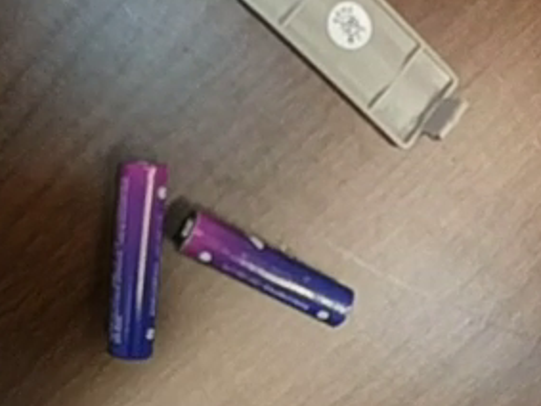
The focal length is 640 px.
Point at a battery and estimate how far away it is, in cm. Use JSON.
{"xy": [209, 240], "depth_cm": 13.8}
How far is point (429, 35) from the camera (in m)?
0.153
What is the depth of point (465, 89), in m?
0.157
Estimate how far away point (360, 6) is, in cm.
14.6
